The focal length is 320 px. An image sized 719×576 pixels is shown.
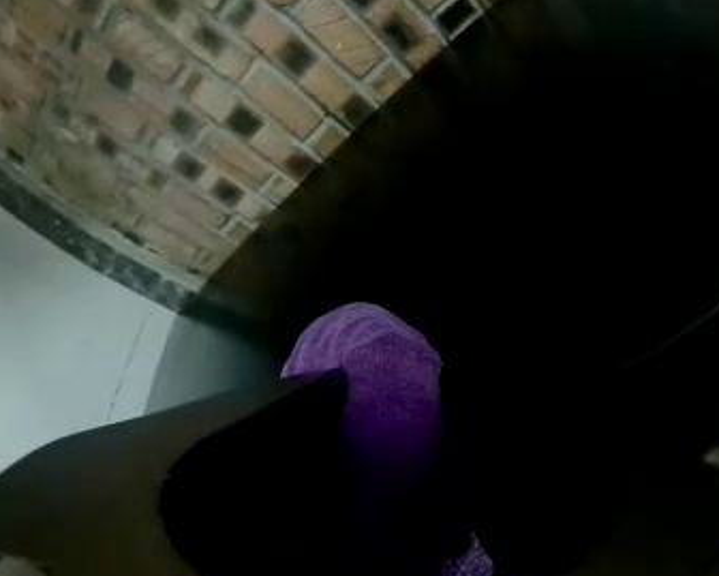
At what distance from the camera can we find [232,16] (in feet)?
0.917

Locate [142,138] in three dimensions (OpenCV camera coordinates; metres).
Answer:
(-0.337, -0.207, 0.406)

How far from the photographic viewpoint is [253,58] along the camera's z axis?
0.325 meters

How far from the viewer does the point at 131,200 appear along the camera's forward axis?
0.501 metres

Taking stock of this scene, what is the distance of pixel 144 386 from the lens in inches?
23.73

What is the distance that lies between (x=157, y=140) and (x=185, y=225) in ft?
0.571

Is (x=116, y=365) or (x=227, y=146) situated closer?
(x=227, y=146)

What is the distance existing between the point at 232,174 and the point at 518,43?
0.431m

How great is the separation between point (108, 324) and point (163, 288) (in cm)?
14.0

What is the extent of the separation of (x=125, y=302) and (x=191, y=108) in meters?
0.479

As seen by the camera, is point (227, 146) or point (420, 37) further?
point (227, 146)

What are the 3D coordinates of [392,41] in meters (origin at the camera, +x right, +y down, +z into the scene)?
(0.037, -0.292, 0.311)

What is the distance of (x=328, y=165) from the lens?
42.2 centimetres

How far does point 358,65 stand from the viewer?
1.102 ft

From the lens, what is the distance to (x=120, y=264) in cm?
60.9

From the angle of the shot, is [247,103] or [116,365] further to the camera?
[116,365]

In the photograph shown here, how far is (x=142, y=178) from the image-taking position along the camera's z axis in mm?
466
